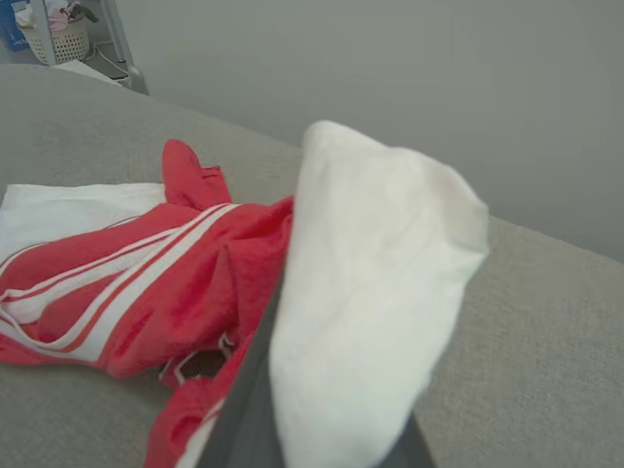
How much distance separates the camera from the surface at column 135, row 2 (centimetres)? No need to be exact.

About 65 centimetres.

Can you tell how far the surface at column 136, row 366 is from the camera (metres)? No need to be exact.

Somewhere near 0.17 metres.

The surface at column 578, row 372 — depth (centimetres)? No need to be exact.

Roughly 23 centimetres.

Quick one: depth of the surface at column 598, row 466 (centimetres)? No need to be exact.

Depth: 19 centimetres.

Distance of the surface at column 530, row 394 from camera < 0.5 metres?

Yes

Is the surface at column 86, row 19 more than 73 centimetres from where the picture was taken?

Yes

